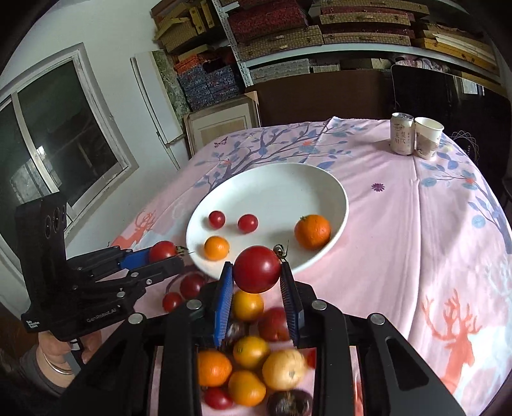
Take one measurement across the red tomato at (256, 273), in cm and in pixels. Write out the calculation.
True span ≈ 3.1 cm
Opposite edges: (256, 245), (256, 293)
Apparent span = 293 − 245 = 48 px
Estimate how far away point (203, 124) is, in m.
1.359
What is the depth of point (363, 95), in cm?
85.2
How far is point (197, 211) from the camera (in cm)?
35.1
